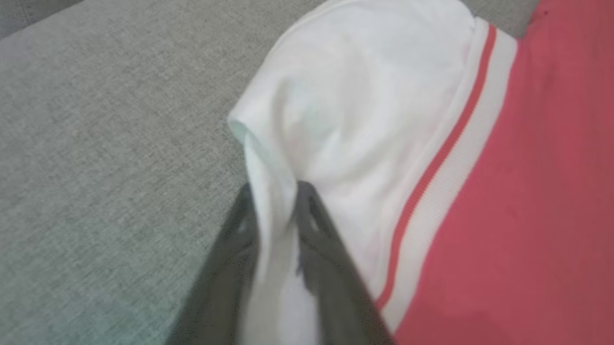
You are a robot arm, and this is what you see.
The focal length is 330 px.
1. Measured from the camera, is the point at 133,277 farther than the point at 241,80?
No.
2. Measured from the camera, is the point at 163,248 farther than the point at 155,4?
No.
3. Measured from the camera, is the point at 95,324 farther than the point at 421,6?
No.
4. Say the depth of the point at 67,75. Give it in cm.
11.5
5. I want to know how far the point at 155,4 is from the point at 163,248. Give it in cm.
11.2
